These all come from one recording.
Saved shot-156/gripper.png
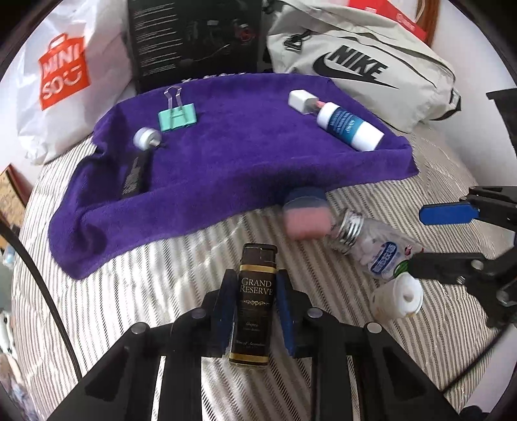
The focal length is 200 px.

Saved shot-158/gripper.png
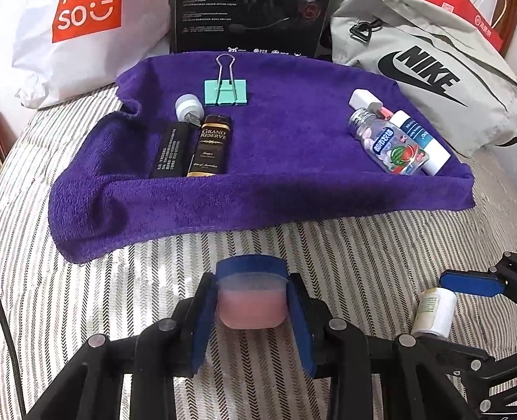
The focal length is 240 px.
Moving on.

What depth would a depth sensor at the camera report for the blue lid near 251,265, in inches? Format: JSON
{"estimate_in": 4.3}
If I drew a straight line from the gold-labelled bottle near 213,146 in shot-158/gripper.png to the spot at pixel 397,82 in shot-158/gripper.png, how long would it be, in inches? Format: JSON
{"estimate_in": 11.4}
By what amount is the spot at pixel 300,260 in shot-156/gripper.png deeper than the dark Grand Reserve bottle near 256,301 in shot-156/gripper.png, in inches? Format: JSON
{"estimate_in": 1.0}
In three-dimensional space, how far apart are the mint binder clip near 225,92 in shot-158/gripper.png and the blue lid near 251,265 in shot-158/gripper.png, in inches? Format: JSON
{"estimate_in": 7.0}
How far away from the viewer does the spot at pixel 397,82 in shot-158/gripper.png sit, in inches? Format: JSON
{"estimate_in": 10.5}
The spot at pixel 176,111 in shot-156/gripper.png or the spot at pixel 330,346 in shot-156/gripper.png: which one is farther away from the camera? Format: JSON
{"estimate": "spot at pixel 176,111 in shot-156/gripper.png"}
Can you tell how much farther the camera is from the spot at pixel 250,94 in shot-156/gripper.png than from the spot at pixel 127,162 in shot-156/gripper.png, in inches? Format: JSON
{"estimate_in": 2.9}
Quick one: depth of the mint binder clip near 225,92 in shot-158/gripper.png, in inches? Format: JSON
{"estimate_in": 8.3}
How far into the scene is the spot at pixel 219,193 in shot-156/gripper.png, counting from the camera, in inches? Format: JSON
{"estimate_in": 4.9}
